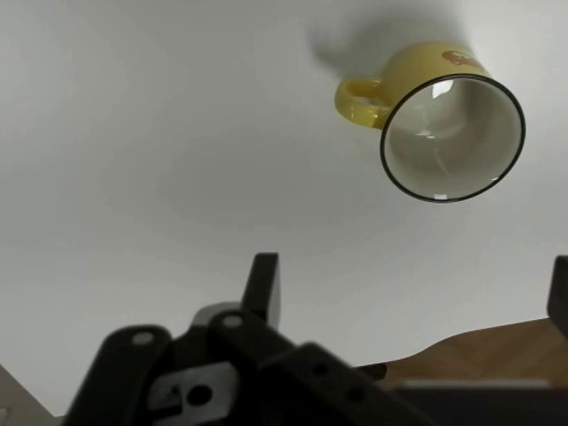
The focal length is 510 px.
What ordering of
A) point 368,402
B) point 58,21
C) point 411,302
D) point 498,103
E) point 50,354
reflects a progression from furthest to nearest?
point 50,354
point 411,302
point 58,21
point 498,103
point 368,402

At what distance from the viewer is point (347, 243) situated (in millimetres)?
498

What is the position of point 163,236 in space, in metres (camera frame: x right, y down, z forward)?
(-0.116, 0.023, 0.502)

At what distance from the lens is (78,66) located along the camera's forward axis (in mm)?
398

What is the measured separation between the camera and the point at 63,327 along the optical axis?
0.59 metres

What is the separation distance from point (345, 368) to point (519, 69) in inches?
14.37

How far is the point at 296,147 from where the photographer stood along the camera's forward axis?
433mm

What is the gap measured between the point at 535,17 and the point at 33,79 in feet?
1.25

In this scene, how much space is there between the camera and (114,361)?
0.10m

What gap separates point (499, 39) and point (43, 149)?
0.38 metres

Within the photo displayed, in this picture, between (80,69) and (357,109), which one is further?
(80,69)

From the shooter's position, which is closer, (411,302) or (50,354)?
(411,302)

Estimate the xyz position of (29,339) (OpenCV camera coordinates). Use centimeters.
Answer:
(-29.2, 14.6, 60.9)

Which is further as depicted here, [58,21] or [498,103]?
[58,21]

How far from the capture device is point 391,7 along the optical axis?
359mm

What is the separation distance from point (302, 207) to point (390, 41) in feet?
0.56

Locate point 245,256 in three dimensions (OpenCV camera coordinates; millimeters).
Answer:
(-38, 43, 513)

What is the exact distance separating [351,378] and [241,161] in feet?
1.20

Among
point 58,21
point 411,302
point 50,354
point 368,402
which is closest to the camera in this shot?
point 368,402

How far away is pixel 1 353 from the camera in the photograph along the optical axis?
62.5cm

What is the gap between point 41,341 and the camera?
2.002ft

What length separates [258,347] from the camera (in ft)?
0.35

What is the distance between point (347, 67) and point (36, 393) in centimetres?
58.2
